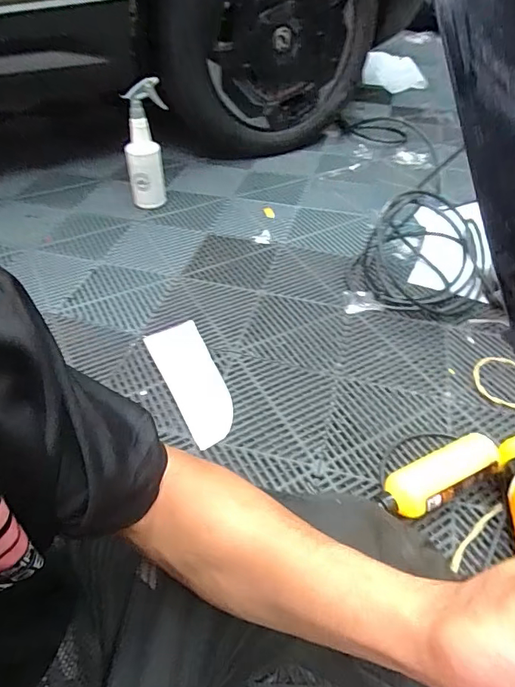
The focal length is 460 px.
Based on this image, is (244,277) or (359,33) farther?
(359,33)

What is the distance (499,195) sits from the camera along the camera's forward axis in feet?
0.583

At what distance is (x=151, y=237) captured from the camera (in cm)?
116.9

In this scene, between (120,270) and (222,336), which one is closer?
(222,336)

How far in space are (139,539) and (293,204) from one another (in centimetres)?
112.7

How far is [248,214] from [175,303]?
404mm

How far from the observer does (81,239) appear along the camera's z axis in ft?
3.871

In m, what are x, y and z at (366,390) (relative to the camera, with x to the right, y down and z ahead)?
(0.195, 0.084, 0.815)

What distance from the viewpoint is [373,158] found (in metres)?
1.556

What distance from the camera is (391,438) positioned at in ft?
2.440

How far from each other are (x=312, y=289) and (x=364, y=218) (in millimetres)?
325

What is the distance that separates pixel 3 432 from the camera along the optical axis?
232mm

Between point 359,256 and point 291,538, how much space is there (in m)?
0.917

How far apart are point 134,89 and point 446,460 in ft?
3.548

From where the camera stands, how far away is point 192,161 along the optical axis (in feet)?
4.841

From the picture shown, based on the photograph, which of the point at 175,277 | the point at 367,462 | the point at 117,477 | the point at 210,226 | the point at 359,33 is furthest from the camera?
the point at 359,33

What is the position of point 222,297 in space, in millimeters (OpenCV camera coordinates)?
(-77, -100, 991)

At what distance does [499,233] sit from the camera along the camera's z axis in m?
0.179

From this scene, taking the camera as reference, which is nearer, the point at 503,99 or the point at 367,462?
the point at 503,99

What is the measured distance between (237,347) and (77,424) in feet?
2.022

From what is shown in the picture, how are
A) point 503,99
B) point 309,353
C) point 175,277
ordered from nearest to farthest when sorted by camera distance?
point 503,99 → point 309,353 → point 175,277

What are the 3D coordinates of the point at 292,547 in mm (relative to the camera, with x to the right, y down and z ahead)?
(21, 123, 276)

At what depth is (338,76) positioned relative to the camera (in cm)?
148.1
